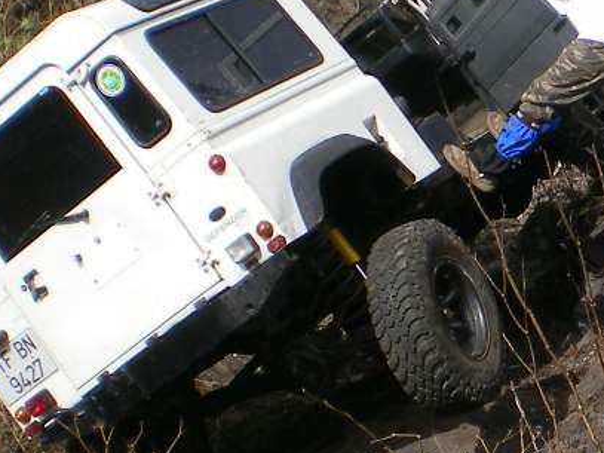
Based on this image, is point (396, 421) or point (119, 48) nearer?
point (119, 48)

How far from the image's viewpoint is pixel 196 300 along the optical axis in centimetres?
526

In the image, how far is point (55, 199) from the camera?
5.60 m

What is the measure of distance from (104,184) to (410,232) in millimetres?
1243

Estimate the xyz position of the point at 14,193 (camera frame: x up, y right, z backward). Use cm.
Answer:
(14, -119, -570)

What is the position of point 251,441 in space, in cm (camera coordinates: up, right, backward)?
(-113, -27, -720)

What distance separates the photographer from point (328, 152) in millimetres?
5600

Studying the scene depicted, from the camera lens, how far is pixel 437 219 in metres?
6.38

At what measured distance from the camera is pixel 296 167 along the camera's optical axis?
5.51 metres

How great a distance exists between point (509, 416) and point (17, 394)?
6.86 feet

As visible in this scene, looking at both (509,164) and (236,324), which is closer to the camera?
(236,324)

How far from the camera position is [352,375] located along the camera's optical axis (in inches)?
260

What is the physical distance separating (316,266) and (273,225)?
1.48 ft

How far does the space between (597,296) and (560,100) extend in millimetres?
1205

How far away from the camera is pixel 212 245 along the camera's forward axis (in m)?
5.26

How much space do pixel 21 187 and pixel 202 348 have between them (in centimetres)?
106

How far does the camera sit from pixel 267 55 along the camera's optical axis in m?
5.96

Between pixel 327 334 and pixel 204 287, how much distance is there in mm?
1312

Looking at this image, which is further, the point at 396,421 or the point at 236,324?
the point at 396,421

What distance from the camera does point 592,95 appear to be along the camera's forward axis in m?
6.60

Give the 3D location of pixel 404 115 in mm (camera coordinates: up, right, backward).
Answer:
(499, 459, -6137)
